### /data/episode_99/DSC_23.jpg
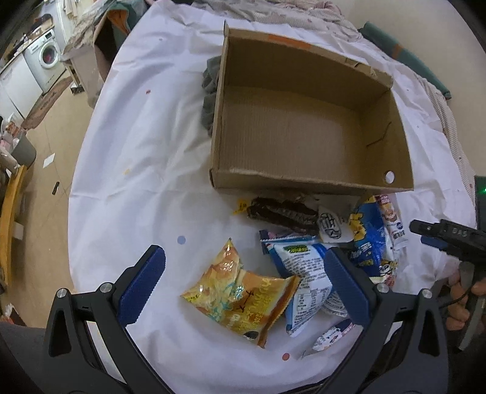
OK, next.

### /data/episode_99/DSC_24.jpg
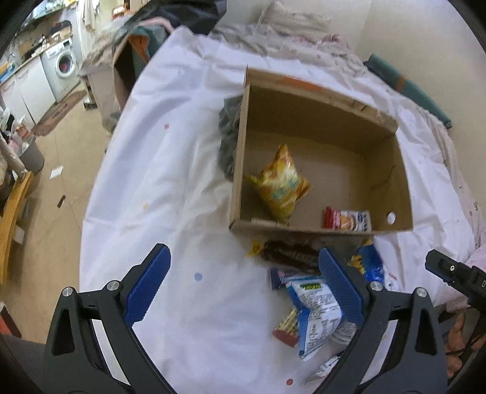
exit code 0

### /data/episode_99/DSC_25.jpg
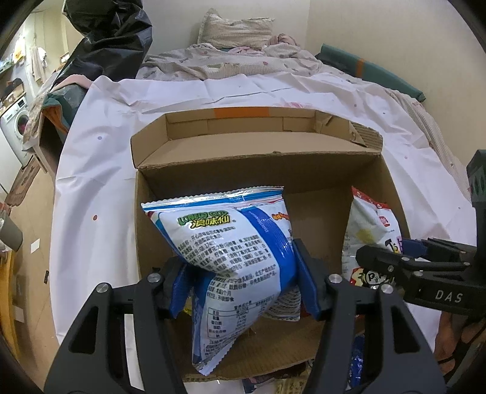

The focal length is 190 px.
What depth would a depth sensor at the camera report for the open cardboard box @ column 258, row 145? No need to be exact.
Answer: 19 centimeters
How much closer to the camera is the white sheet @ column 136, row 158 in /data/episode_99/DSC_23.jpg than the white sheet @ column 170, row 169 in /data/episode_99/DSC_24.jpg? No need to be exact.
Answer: 5 centimeters
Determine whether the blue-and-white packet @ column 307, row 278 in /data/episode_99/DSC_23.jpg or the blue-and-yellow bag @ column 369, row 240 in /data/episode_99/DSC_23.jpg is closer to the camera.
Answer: the blue-and-white packet
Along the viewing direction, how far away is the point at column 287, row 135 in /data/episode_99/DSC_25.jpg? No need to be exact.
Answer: 25 centimeters
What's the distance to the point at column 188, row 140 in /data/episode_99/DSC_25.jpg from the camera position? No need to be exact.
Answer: 26 centimeters
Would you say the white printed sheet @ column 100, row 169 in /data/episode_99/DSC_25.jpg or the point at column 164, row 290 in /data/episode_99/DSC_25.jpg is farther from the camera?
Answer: the white printed sheet @ column 100, row 169 in /data/episode_99/DSC_25.jpg
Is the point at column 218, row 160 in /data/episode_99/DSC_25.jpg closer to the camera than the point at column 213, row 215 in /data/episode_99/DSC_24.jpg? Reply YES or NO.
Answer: YES
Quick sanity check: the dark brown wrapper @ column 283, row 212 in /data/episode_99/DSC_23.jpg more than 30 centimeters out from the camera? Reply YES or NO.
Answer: NO
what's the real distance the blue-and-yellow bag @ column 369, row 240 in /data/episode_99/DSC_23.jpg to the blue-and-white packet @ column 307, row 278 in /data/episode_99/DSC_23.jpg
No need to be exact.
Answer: 10 centimeters
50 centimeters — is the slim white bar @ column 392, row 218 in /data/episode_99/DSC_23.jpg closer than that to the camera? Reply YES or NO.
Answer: YES
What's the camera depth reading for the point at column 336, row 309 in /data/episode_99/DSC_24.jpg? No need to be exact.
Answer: 16 centimeters
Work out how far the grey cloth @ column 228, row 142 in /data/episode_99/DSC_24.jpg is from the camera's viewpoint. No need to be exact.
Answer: 32 centimeters
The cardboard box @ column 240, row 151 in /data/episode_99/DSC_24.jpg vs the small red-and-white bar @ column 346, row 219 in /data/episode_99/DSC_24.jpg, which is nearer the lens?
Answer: the cardboard box
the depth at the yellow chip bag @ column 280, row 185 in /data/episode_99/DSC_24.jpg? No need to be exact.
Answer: 22 centimeters
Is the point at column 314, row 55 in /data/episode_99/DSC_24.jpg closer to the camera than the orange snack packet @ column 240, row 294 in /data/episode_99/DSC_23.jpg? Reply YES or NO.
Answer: NO
